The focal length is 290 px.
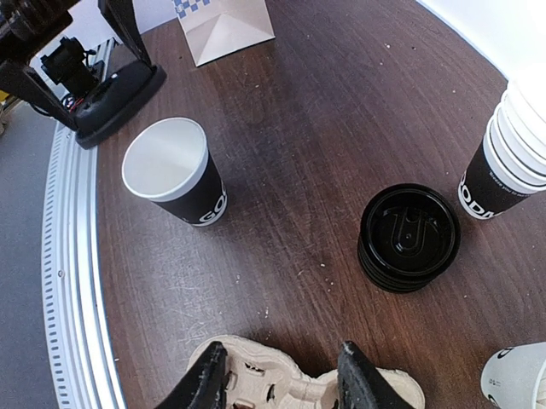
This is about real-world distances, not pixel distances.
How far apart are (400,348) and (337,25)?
1.704 ft

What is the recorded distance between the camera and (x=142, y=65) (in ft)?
0.577

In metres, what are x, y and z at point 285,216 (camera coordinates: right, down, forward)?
(0.009, 0.015, 0.323)

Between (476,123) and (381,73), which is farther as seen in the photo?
(381,73)

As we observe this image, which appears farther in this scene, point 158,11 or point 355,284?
point 158,11

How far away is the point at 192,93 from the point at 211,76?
4.5 centimetres

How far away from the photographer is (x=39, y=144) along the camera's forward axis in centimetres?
46.6

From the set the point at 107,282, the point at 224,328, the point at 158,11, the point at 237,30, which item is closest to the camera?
the point at 224,328

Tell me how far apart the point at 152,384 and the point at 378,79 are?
0.504 meters

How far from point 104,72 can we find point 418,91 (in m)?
0.635

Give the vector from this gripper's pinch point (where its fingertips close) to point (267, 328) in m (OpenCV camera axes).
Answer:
(-0.012, 0.074, 0.183)

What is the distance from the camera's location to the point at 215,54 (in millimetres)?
454

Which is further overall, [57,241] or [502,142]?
[57,241]

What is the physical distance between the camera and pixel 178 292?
0.304 meters

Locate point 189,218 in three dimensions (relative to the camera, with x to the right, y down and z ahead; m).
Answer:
(-0.093, 0.017, 0.298)

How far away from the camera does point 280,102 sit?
395 millimetres

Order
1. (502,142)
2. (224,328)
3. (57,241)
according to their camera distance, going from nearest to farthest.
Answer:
(502,142) < (224,328) < (57,241)

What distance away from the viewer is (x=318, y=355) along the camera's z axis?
0.842ft

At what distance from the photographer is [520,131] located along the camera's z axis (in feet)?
0.531

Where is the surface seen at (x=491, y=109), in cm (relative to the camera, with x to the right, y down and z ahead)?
(32.7, -14.2, 34.2)

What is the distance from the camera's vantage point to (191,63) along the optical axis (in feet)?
1.550

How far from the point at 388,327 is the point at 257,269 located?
0.150 meters

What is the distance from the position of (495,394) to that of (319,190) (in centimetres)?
29.3

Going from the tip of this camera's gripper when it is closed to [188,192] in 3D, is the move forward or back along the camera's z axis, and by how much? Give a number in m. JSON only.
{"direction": "forward", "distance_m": 0.155}

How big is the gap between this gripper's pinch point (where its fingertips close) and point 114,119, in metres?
0.166

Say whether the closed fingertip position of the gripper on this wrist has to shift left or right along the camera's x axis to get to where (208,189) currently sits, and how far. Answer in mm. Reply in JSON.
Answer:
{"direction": "left", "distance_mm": 68}

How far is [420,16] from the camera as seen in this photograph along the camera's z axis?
1.492ft
